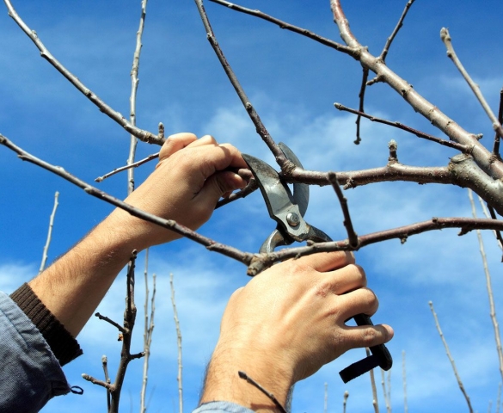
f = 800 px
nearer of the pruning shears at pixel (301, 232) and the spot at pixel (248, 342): The spot at pixel (248, 342)
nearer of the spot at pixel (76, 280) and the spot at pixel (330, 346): The spot at pixel (330, 346)
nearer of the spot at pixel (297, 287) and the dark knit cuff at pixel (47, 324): The spot at pixel (297, 287)
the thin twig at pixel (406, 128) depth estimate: 64.3 cm
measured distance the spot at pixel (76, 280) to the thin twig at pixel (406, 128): 32.6 cm
